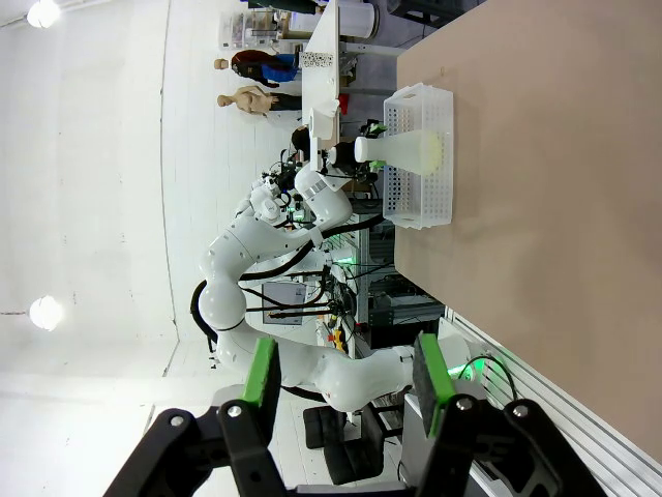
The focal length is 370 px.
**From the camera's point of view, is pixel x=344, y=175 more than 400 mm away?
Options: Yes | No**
Yes

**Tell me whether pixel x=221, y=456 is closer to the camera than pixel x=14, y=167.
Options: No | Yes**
Yes

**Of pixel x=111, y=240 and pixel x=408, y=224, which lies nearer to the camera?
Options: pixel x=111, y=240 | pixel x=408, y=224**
pixel x=408, y=224

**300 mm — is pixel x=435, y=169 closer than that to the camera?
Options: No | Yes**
No

